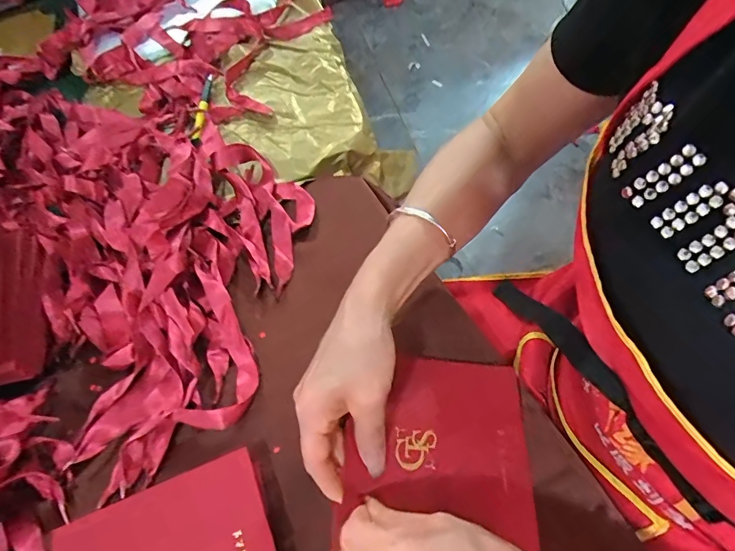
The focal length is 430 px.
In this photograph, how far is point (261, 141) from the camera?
0.510 m

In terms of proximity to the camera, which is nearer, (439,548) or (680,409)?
(680,409)

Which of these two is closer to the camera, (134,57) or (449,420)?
(449,420)

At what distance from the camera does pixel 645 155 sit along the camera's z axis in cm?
19.2

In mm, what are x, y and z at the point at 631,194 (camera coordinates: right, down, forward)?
(120, -37, 197)

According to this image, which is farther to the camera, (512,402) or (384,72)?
(384,72)

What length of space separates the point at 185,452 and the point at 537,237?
886mm

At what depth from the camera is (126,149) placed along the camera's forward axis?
1.646ft

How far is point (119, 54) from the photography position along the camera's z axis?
589mm

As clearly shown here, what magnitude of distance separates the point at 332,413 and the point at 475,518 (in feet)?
0.403

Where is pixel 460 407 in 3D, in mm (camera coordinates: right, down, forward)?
(72, 101, 333)

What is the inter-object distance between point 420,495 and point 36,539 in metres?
0.295

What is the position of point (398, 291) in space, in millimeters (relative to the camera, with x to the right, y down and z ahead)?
(21, 11, 305)

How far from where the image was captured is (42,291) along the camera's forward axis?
42.4cm

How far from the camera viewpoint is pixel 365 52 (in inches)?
59.05

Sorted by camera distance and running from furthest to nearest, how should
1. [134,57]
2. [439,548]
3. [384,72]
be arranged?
[384,72] → [134,57] → [439,548]

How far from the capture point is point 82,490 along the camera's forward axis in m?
0.351

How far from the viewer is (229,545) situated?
294 millimetres

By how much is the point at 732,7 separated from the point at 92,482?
493mm

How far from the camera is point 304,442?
0.274 m

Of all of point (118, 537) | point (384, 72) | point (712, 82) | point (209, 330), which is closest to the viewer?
point (712, 82)

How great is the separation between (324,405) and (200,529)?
0.135 metres

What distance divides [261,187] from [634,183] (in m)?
0.356
